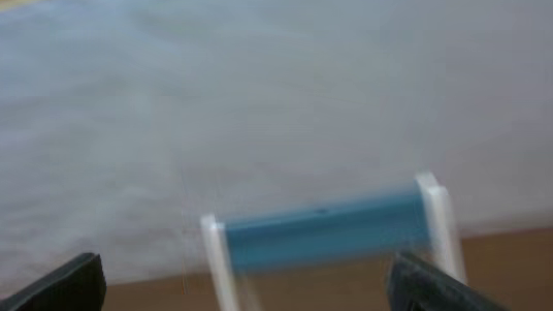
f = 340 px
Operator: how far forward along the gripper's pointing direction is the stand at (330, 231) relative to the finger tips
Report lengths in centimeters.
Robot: About 26.0 centimeters
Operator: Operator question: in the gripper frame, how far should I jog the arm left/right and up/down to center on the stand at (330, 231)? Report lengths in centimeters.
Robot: Right 10.3 centimeters, then down 22.1 centimeters
